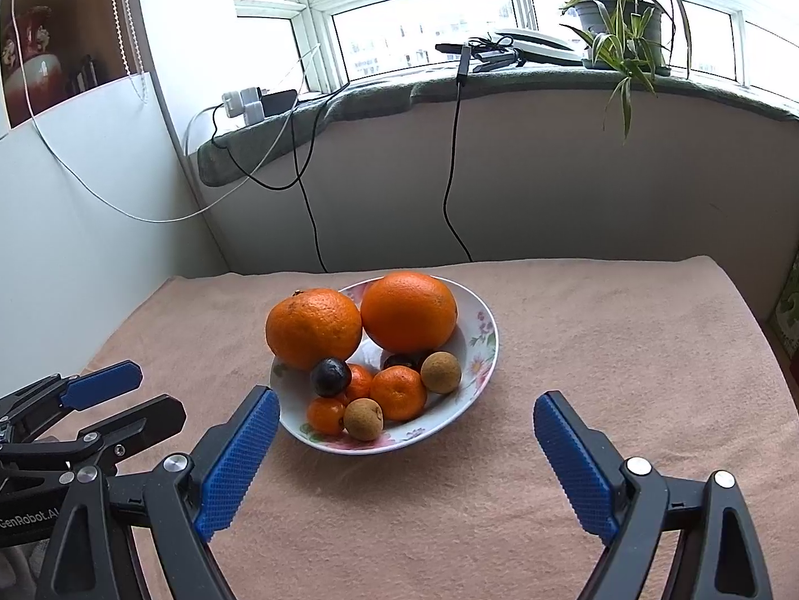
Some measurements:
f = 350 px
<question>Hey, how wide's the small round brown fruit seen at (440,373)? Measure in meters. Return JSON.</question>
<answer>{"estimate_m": 0.026}</answer>
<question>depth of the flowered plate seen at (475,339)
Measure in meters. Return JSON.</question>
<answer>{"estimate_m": 0.251}</answer>
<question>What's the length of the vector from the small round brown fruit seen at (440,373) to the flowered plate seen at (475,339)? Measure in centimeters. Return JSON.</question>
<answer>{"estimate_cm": 5.2}</answer>
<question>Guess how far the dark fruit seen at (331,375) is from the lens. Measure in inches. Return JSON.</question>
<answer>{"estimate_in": 8.1}</answer>
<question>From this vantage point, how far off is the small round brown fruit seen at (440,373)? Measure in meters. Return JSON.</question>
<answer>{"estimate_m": 0.211}</answer>
